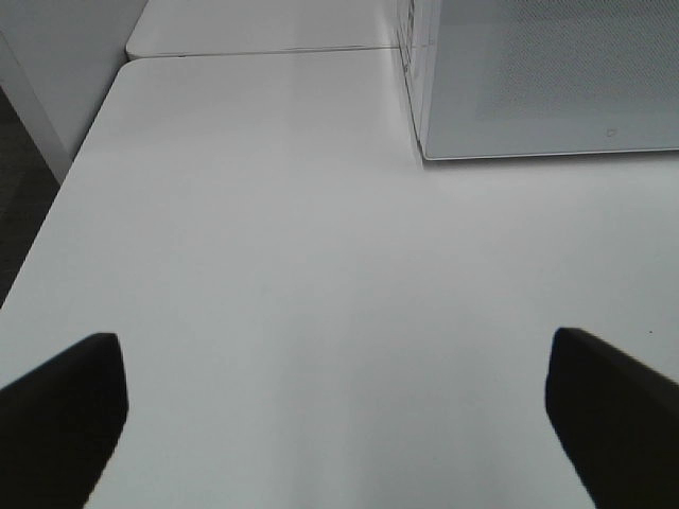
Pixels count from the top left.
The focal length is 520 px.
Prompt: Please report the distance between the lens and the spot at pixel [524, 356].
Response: 369 mm

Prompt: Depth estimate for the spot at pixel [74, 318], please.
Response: 421 mm

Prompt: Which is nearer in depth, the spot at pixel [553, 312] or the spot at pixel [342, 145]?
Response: the spot at pixel [553, 312]

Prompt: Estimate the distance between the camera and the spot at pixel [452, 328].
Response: 389 mm

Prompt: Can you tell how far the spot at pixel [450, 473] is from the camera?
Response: 322 mm

